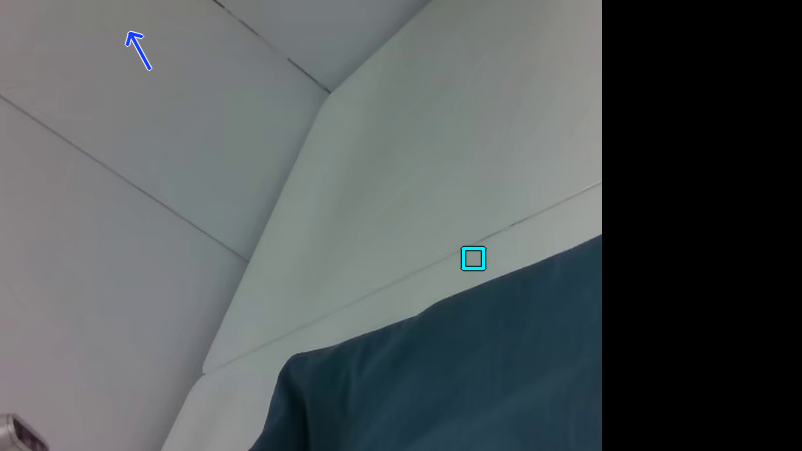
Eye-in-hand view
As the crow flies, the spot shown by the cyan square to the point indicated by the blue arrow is 30.7 in.
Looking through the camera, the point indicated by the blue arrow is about 44.7 in away.
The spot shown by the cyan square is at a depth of 21.8 in.
